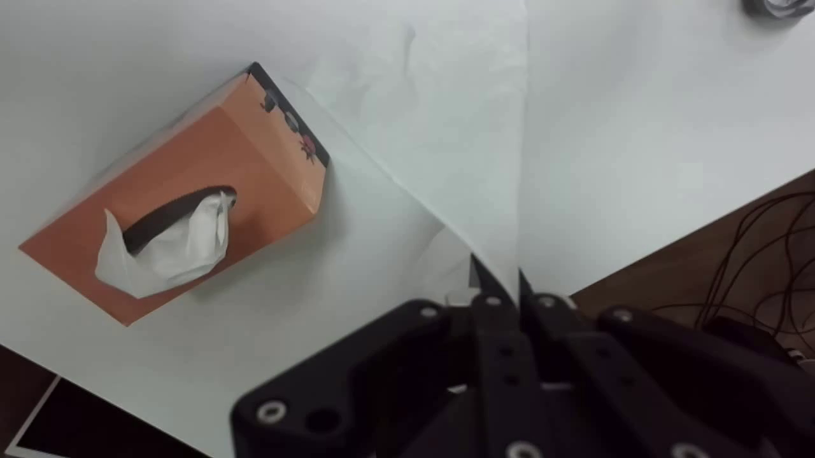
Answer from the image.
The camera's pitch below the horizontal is 56 degrees.
